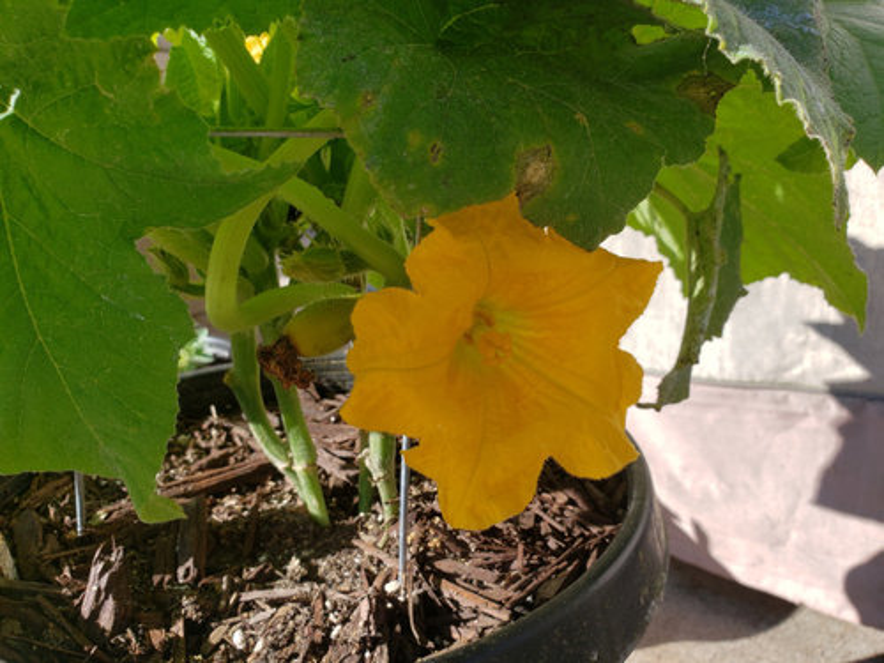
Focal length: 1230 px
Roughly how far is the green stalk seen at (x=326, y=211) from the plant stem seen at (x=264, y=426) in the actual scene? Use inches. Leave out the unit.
6.7
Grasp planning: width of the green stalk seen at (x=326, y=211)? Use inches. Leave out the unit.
0.5
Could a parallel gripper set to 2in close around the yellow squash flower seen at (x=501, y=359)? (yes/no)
No.
